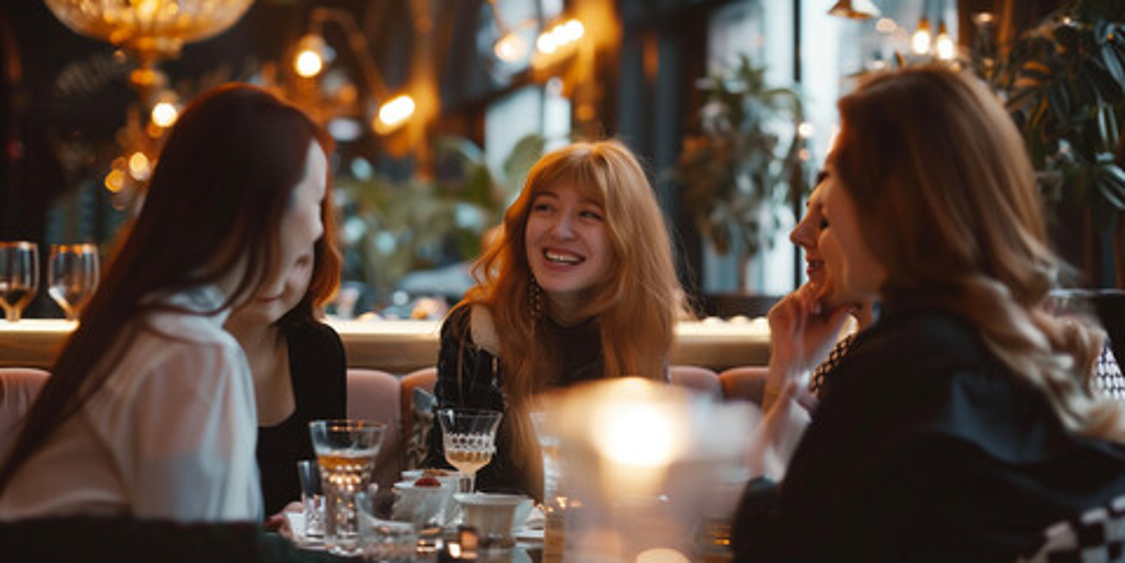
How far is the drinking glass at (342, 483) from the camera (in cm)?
177.6
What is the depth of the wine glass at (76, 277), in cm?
323.6
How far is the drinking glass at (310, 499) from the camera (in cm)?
189.0
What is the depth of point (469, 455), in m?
2.045
